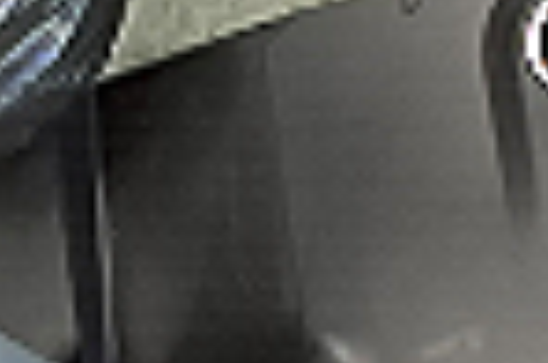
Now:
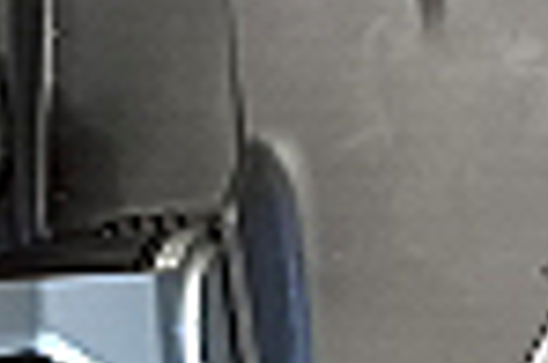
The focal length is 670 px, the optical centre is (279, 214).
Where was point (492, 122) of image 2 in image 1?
out of view
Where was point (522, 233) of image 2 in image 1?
out of view
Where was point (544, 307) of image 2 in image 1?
out of view
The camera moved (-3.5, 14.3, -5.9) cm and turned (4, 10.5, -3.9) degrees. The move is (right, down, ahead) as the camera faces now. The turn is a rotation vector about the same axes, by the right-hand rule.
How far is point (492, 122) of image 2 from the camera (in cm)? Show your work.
Same point in image 1: out of view, so can't triangulate
Depth: about 38.5 cm
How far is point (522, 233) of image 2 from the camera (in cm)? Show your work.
Same point in image 1: out of view, so can't triangulate
Depth: about 37.7 cm
